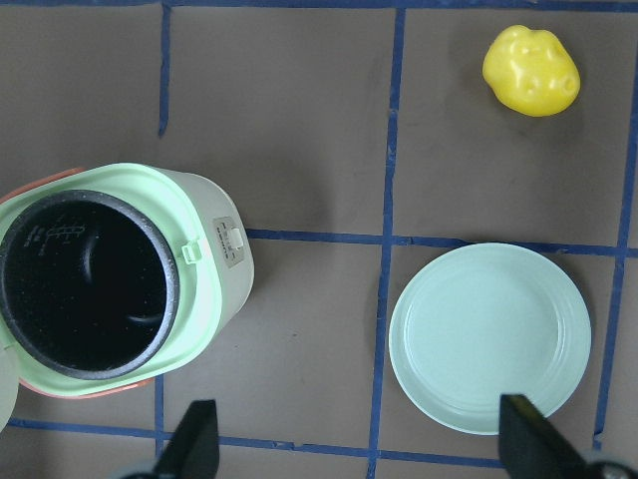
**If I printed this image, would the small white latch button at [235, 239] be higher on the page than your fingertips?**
yes

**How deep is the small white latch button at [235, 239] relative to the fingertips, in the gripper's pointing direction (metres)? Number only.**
0.268

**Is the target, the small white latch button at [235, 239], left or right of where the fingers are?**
left

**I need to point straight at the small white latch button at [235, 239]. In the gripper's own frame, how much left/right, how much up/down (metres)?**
left: 0.091 / up: 0.034

